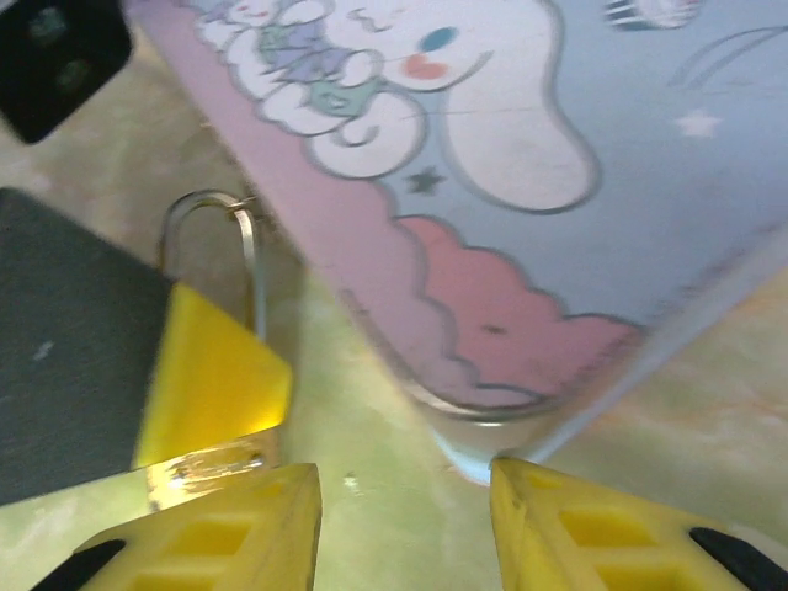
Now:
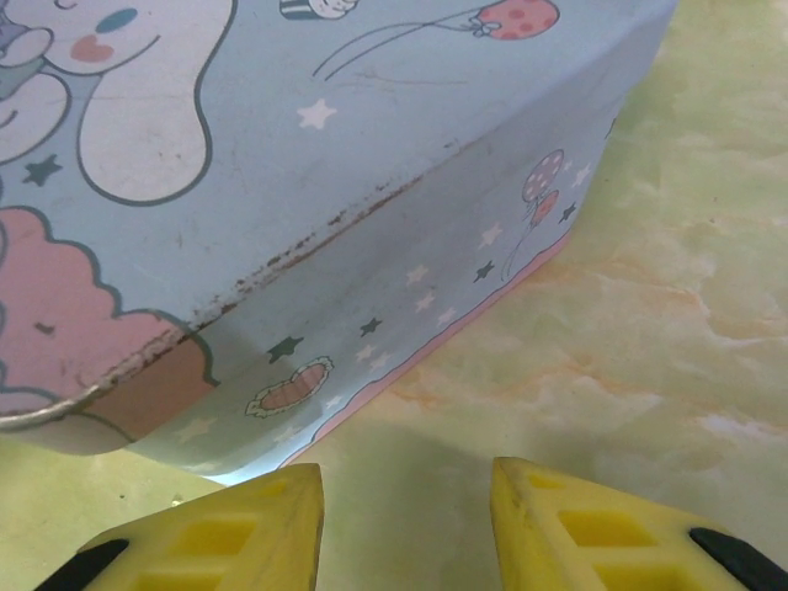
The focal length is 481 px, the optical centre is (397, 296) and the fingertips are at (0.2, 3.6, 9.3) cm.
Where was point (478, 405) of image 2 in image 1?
[650, 429]
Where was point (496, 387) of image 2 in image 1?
[671, 413]
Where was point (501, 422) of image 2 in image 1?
[676, 450]
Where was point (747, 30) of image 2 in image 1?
out of view
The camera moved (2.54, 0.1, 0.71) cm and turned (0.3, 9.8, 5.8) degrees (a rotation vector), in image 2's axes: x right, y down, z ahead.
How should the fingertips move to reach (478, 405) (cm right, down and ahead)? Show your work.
In image 1: (650, 429)
Lens distortion: small
Corrected for the turn = (650, 429) rotated by (-0.3, -9.8, -5.8) degrees = (564, 402)
Shift in x = 564 − 478 = 86 px
Pixels from centre = 564 − 397 = 167 px
Depth = (focal length × move right − pixels from centre × move ahead) ÷ shift = (481 × 2.54 − 167 × 0.71) ÷ 86 = (1221.74 − 118.57) ÷ 86 = 1103.17 ÷ 86 = 12.8 cm
Right of the camera = (x − centre x) × depth ÷ focal length = (478 − 397) × 12.8 ÷ 481 = 2.2 cm
Down from the camera = (y − centre y) × depth ÷ focal length = (405 − 296) × 12.8 ÷ 481 = 2.9 cm
From the fingertips = (right, down, depth) − fingertips = (2.2, 2.9, 12.8) − (0.2, 3.6, 9.3) = (2.0, -0.7, 3.5) cm
Between the fingers? no
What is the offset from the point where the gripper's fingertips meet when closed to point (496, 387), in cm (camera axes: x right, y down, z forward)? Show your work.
In image 1: (671, 413)
Lens distortion: small
Corrected for the turn = (671, 413) rotated by (-0.3, -9.8, -5.8) degrees = (581, 384)
Shift in x = 581 − 496 = 85 px
Pixels from centre = 581 − 397 = 184 px
Depth = (focal length × move right − pixels from centre × move ahead) ÷ shift = (481 × 2.54 − 184 × 0.71) ÷ 85 = (1221.74 − 130.64) ÷ 85 = 1091.1 ÷ 85 = 12.8 cm
Right of the camera = (x − centre x) × depth ÷ focal length = (496 − 397) × 12.8 ÷ 481 = 2.6 cm
Down from the camera = (y − centre y) × depth ÷ focal length = (387 − 296) × 12.8 ÷ 481 = 2.4 cm
From the fingertips = (right, down, depth) − fingertips = (2.6, 2.4, 12.8) − (0.2, 3.6, 9.3) = (2.4, -1.2, 3.5) cm
Between the fingers? no
